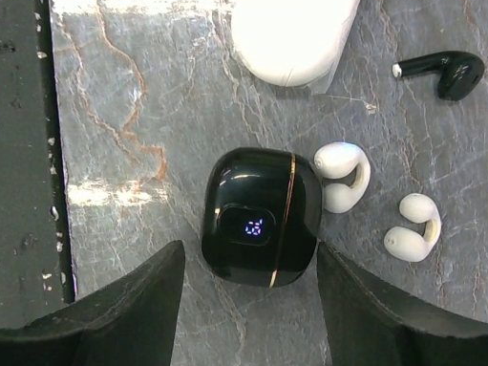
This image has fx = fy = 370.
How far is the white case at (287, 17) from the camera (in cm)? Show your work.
True size ≈ 3.9 cm
Edges: (236, 1), (348, 36)
Size in pixels = √((348 − 236)² + (36 − 1)²) = 117 px
Depth = focal length × true size / size in pixels = 370 × 3.9 / 117 = 12.3 cm
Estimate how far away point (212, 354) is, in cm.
17.1
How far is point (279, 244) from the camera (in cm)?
13.4
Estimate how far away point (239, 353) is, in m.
0.17
